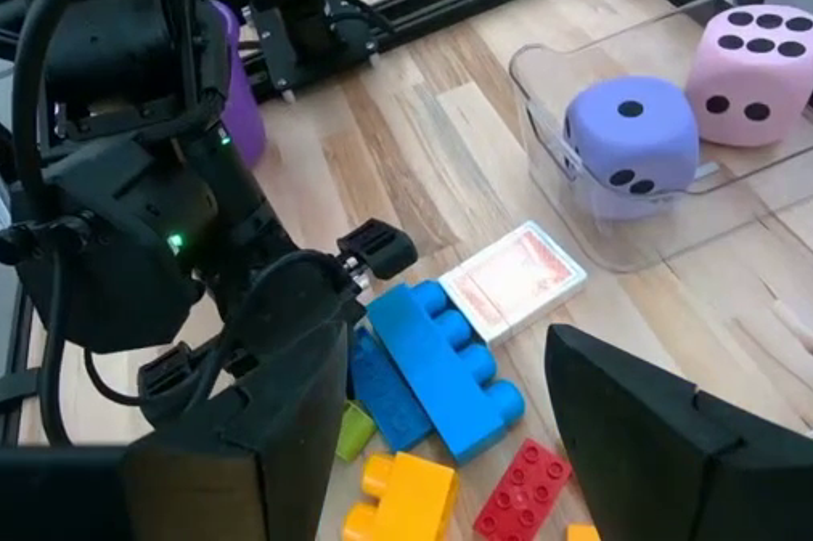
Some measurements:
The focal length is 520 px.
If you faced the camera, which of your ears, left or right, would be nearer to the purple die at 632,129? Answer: left
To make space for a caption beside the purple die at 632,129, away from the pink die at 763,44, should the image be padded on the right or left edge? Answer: left
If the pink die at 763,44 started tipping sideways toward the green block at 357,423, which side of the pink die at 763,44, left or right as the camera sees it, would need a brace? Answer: left
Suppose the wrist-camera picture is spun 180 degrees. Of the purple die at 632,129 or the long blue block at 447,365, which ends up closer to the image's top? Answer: the long blue block
